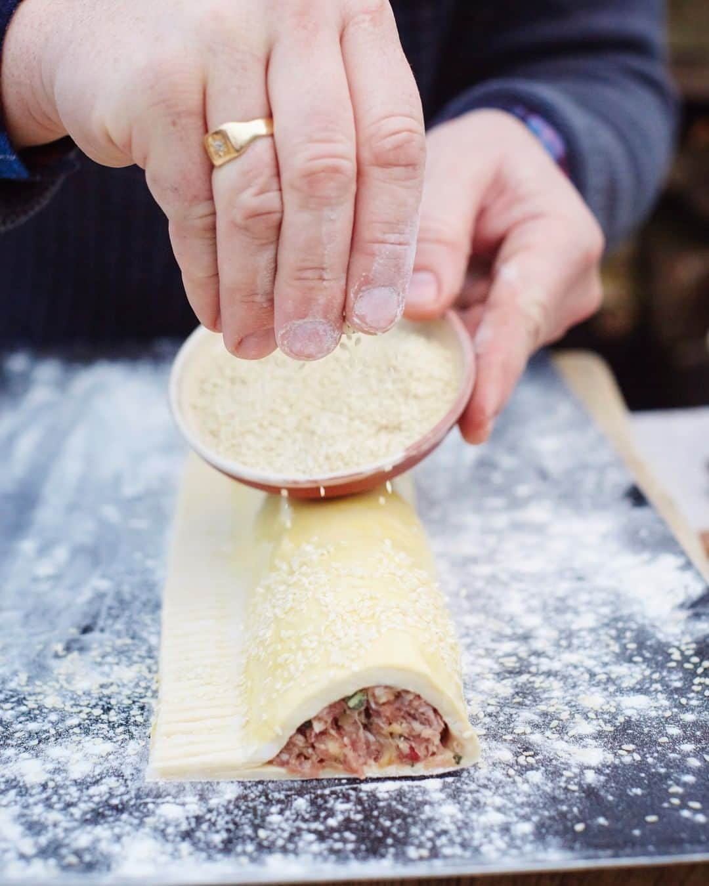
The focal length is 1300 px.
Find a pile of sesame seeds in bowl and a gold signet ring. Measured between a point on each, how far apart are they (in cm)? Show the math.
Pile of sesame seeds in bowl: at (320, 402), depth ~ 51.7 cm
Gold signet ring: at (235, 138), depth ~ 40.3 cm
Gap across the image ~ 8.2 cm
Depth gap = 51.7 - 40.3 = 11.4 cm
Distance = sqrt(gap across the image**2 + depth gap**2) = sqrt(8.2**2 + 11.4**2) = 14.0 cm
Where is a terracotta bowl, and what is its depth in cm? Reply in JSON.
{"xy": [329, 481], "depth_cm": 49.4}
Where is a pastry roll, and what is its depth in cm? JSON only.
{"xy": [305, 642], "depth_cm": 46.6}
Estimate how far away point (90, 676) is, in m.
0.499
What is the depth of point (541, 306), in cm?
56.0
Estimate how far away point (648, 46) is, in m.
0.740
